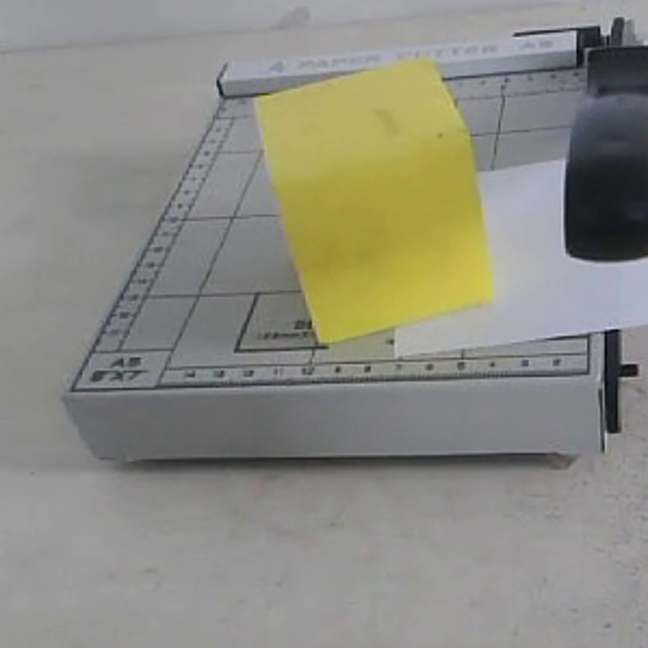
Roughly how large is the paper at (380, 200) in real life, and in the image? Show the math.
Actual size ≈ 8.0 cm
Endpoints: (350, 76), (410, 318)
Size in pixels = √((410 - 350)² + (318 - 76)²) = 249 px
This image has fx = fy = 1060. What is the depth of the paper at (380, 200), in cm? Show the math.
Depth = focal length · actual size / size in pixels = 1060 · 8.0 / 249 = 34.1 cm
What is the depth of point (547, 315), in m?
0.345
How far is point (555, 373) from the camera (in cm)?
32.4
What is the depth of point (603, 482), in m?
0.343
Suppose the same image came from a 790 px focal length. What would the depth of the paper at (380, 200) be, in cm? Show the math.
Depth = focal length · actual size / size in pixels = 790 · 8.0 / 249 = 25.4 cm
